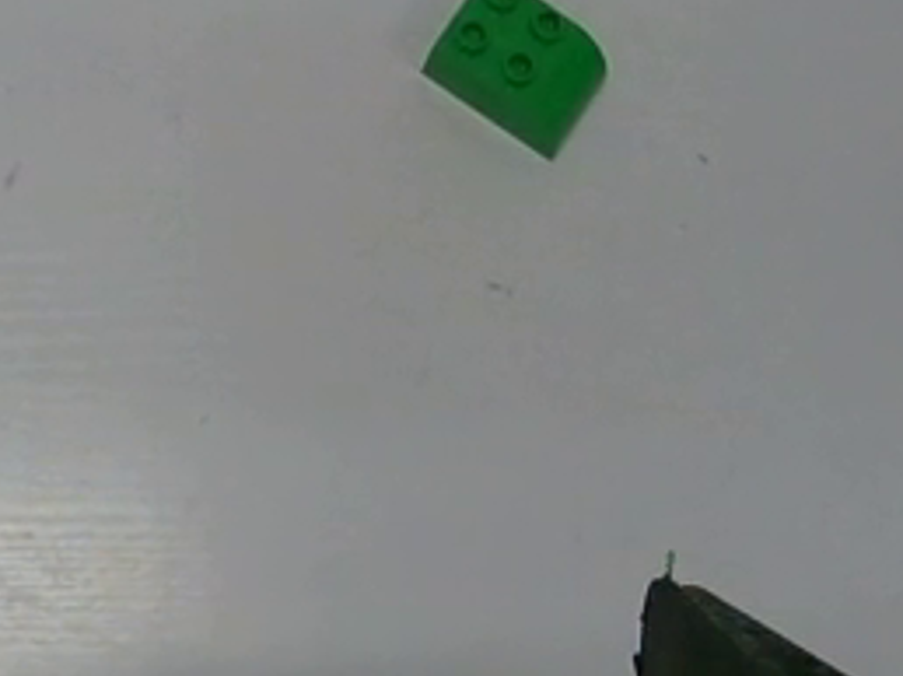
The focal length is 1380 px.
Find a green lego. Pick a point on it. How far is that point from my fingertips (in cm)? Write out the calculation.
Where the fingertips would meet: at (258, 605), depth ≈ 14.9 cm
Green lego: at (505, 54), depth ≈ 39.0 cm
Ahead = object depth - fingertip depth = 39.0 - 14.9 = 24.1 cm
Right of the fingertips ≈ 6.0 cm
Down from the fingertips ≈ -12.9 cm
Total distance = √(ahead² + right² + down²) = √(24.1² + 6.0² + (-12.9)²) = 28.0 cm
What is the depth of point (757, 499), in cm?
40.2
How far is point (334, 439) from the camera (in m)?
0.388
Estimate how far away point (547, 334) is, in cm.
40.1
